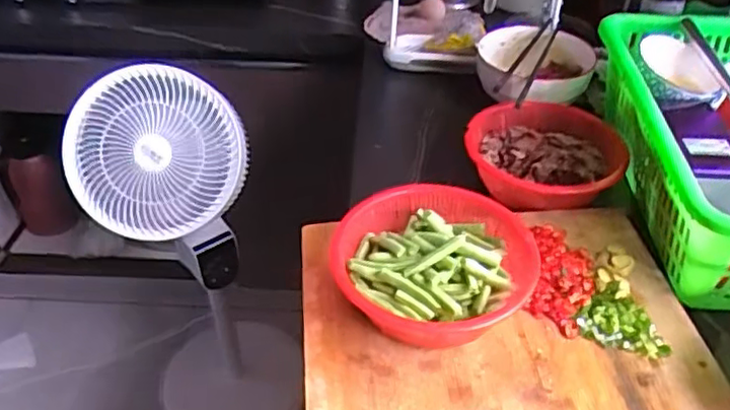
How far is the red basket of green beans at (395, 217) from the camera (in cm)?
57.9
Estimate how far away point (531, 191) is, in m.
0.699
